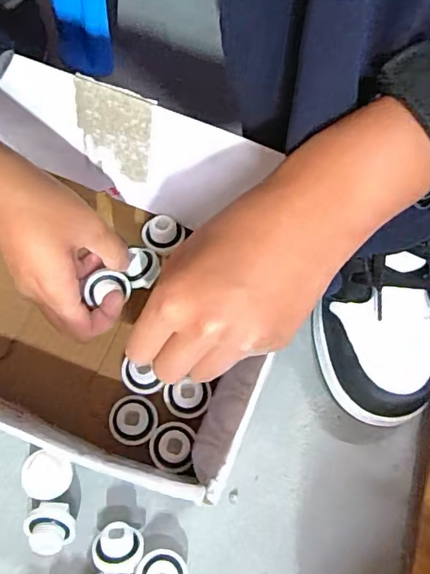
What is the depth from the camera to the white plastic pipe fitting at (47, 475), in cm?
34.2
